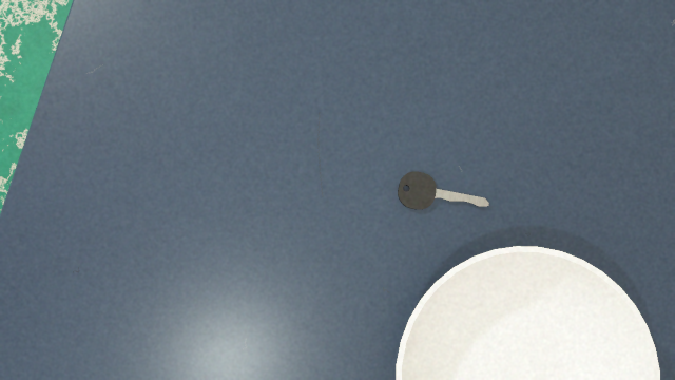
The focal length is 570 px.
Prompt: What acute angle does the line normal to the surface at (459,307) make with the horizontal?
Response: 54°.

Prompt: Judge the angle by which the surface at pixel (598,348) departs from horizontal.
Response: 41°.

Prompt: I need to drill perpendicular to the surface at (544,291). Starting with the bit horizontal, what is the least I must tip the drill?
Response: 50°.

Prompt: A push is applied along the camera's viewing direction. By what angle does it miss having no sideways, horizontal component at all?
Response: 5°.

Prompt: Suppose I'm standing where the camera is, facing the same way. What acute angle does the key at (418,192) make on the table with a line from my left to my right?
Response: 11°.

